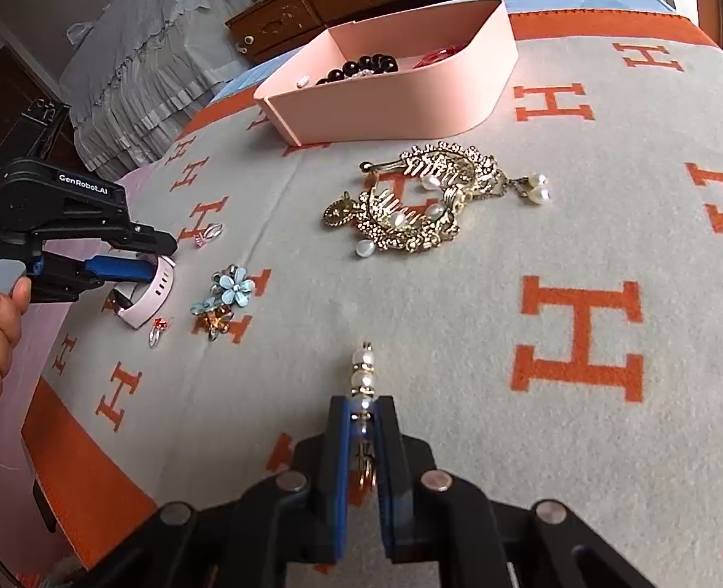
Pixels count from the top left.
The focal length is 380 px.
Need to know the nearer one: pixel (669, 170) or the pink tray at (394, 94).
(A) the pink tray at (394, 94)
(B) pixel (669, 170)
B
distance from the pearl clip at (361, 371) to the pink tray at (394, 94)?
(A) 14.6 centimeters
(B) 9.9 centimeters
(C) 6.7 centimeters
A
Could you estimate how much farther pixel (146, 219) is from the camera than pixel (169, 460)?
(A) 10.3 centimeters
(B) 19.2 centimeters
B
